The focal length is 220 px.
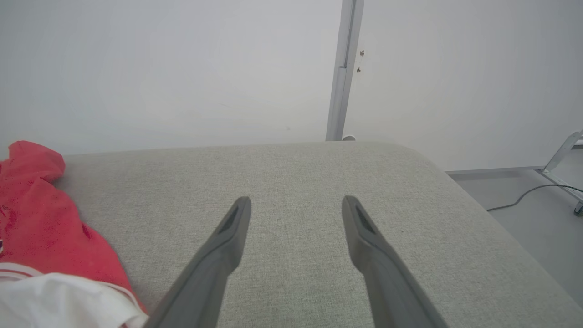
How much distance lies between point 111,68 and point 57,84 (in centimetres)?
11.5

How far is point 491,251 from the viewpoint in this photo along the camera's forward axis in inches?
9.29

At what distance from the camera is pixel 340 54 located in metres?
0.51

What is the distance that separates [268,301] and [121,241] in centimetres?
15.3

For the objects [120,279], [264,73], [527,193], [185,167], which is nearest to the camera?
[120,279]

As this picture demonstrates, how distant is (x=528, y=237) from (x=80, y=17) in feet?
4.03

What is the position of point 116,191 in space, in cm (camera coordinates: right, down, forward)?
(-21.2, 3.4, 27.2)

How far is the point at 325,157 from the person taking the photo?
1.205 feet

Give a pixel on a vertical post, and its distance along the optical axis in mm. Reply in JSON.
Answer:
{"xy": [341, 68], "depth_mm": 539}

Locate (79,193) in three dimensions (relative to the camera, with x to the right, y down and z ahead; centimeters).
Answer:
(-25.7, 3.7, 26.6)

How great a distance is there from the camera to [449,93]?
2.026 feet

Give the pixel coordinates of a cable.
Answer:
(524, 195)

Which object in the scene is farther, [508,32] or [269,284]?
[508,32]

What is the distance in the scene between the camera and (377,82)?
571 millimetres

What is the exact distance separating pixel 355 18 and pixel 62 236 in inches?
23.24

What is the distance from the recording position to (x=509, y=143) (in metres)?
0.75

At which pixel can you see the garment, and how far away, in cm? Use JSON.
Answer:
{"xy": [41, 222], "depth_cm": 20.4}

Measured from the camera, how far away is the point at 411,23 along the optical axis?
0.50 meters

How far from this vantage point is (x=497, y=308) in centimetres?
18.5
